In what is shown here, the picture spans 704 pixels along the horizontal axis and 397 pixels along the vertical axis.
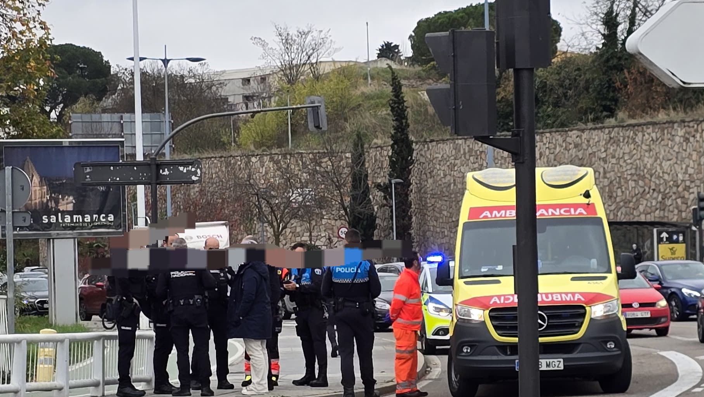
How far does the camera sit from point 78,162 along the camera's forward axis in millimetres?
28329

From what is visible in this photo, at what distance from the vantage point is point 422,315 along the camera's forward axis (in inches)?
792

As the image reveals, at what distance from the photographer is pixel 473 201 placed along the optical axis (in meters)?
21.1

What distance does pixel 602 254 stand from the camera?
2026 centimetres

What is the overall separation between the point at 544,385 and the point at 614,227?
43871 millimetres

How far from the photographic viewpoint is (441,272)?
23129mm

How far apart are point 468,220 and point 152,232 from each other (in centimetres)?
391

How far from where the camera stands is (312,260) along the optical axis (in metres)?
20.0

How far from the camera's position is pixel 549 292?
1952 centimetres

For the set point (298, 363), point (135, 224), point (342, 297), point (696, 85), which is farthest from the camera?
point (135, 224)

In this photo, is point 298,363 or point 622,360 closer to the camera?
point 622,360

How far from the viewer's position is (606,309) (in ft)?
63.6

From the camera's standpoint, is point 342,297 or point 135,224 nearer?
point 342,297

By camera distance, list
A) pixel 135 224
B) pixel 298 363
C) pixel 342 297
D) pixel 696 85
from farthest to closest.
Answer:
1. pixel 135 224
2. pixel 298 363
3. pixel 342 297
4. pixel 696 85

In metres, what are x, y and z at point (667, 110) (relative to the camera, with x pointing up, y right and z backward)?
(3.74, 13.37, -70.40)

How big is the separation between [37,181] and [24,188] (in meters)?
7.04

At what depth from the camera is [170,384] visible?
849 inches

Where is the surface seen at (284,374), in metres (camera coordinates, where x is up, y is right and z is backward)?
(-2.79, -1.07, -26.70)

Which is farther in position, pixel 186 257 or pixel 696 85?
pixel 186 257

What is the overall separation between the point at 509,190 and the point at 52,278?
1326 cm

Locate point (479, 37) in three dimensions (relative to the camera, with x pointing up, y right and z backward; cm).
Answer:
(79, 63, -823)

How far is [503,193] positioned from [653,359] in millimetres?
5969

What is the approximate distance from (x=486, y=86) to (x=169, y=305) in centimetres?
1269
